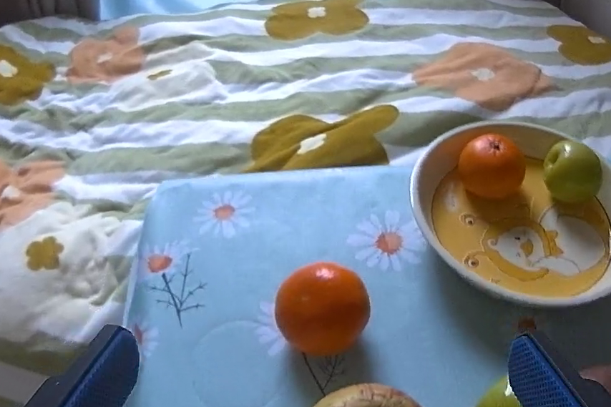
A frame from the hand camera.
### Which half of the photo, right or left, would you crop off to get rid of the part of the bowl @ column 437, row 162?
(1) right (2) left
1

### With image rows numbered from the top starting at zero, is the row number of the orange @ column 322, row 310 larger than that of the green apple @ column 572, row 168?
(1) no (2) yes
2

### Which side edge of the image does the orange @ column 322, row 310 manage to be nearer to than the green apple, left or right?
(1) right (2) left
2

### If this photo were flipped left-to-right, on which side would the green apple appear, left or right?
(1) right (2) left
2

